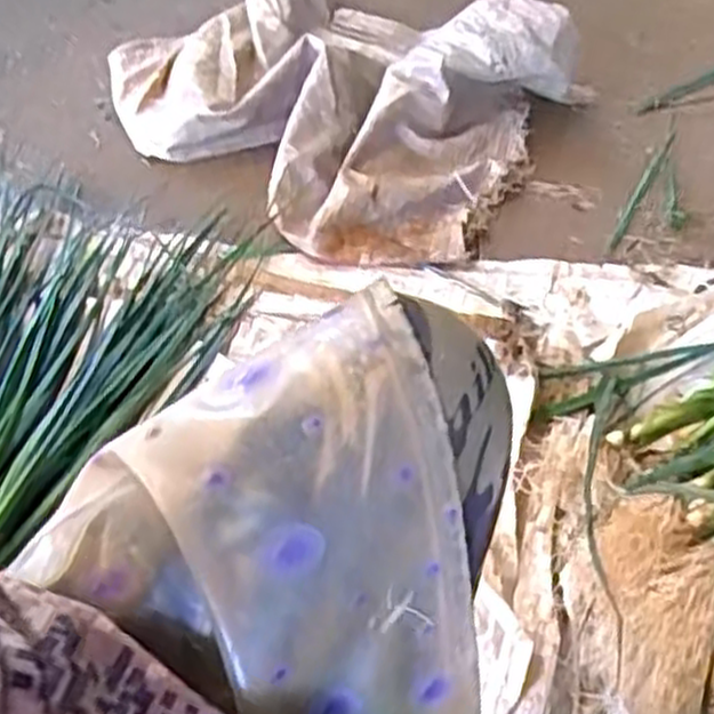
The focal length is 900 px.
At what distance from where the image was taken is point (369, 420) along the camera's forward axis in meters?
0.378

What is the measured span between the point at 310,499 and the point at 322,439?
0.026 metres

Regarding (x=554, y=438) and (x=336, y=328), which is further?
(x=554, y=438)

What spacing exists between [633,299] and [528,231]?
0.170 m

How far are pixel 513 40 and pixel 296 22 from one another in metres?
0.394

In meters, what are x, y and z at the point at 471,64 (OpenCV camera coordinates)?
(0.141, -0.360, 1.119)

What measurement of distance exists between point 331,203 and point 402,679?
0.731 metres

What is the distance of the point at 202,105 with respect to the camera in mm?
1194

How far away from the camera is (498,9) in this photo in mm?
1080

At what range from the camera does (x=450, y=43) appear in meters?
1.117

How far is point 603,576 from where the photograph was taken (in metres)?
0.661

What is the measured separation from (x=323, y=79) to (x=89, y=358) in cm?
48.1

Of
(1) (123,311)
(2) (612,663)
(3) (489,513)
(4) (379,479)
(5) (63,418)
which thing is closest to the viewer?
(4) (379,479)

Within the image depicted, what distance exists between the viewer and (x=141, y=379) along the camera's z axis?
915 millimetres

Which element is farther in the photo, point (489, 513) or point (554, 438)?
point (554, 438)

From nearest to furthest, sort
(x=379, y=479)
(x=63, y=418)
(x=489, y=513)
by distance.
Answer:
(x=379, y=479)
(x=489, y=513)
(x=63, y=418)

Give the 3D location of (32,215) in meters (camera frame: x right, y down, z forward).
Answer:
(-0.415, -0.181, 1.148)

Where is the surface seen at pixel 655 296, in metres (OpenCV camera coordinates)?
(0.326, -0.066, 0.987)

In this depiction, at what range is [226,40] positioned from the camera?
52.59 inches

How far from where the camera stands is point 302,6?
138.5 cm

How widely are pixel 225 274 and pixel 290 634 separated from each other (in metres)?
0.738

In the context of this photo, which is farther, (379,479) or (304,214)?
(304,214)

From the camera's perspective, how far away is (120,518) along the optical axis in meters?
0.384
